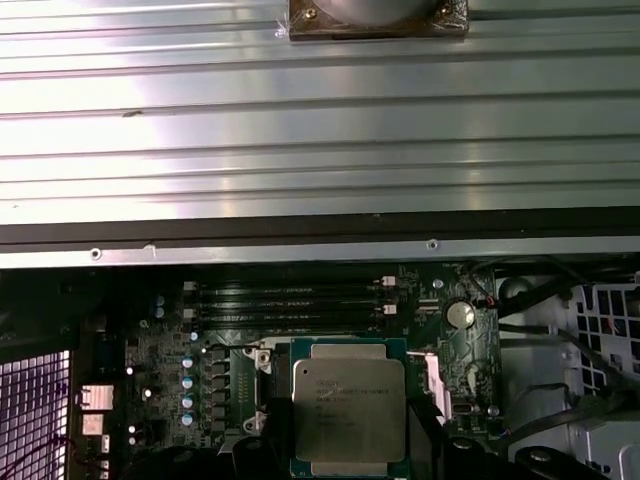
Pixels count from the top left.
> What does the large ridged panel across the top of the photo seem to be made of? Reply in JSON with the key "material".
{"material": "metal"}
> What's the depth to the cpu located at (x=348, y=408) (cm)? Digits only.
14.3
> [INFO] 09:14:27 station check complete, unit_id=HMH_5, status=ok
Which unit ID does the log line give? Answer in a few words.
HMH_5
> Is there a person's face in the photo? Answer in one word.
No
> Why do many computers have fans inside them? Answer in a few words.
To keep parts cool
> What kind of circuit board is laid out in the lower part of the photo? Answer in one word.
Motherboard
